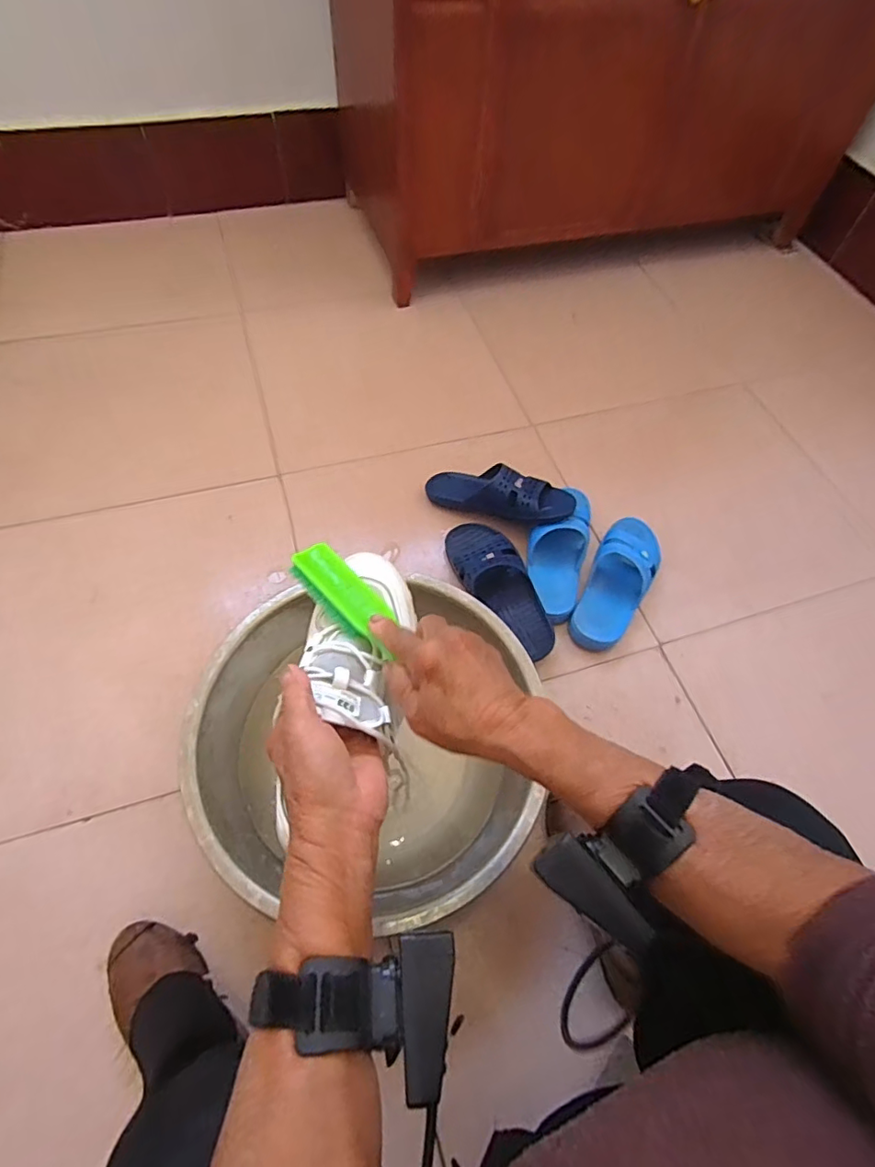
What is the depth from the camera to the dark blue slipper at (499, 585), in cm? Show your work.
Edges: (459, 525), (550, 653)
Real size parallel to the image plane ≈ 24.4 cm
Apparent size = √((550 − 459)² + (653 − 525)²) = 157 px
Focal length ≈ 550 px
Distance from the camera = focal length × real size ÷ apparent size = 550 × 24.4 ÷ 157 = 85.5 cm
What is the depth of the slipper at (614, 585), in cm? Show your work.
Edges: (644, 521), (588, 651)
Real size parallel to the image plane ≈ 22.5 cm
Apparent size = √((644 − 588)² + (651 − 521)²) = 142 px
Distance from the camera = focal length × real size ÷ apparent size = 550 × 22.5 ÷ 142 = 87.1 cm
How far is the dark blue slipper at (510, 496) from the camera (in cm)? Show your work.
Edges: (430, 478), (576, 508)
Real size parallel to the image plane ≈ 25.0 cm
Apparent size = √((576 − 430)² + (508 − 478)²) = 149 px
Distance from the camera = focal length × real size ÷ apparent size = 550 × 25.0 ÷ 149 = 92.3 cm
